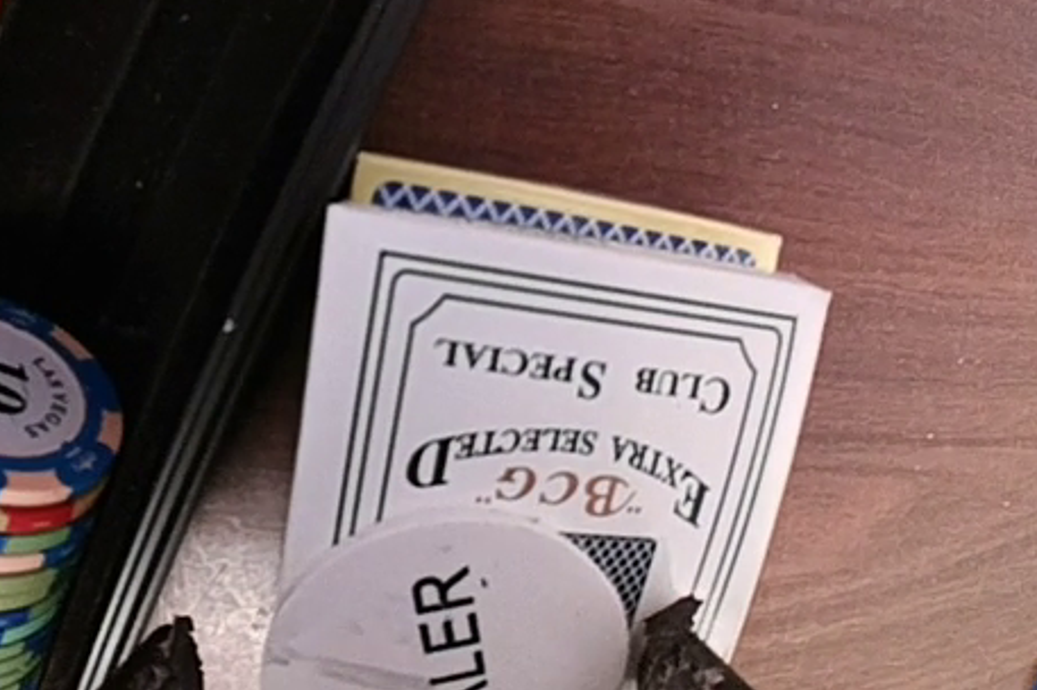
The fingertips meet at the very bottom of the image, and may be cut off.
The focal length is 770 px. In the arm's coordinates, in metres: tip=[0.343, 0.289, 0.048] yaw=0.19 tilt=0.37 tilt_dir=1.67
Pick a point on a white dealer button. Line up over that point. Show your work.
White dealer button: pixel (450, 650)
Where the gripper would land: (421, 666)
Offset right in the picture ≈ 0.003 m
Offset up in the picture ≈ 0.006 m
Picture right, in the arm's axes = (cos(yaw), sin(yaw)) = (cos(0.19), sin(0.19)) = (0.982, 0.189)
Picture up, in the arm's axes = (-sin(yaw), cos(yaw)) = (-0.189, 0.982)
Move = offset right · picture right + offset up · picture up = 0.003 · (0.982, 0.189) + 0.006 · (-0.189, 0.982) = (0.002, 0.006) m
New position = tip + move = (0.343, 0.289) + (0.002, 0.006) = (0.345, 0.295) m
Length of the move = √(0.002² + 0.006²) = 0.006 m
Lined up already (within 0.02 m)? 0.006 < 0.02, so yes
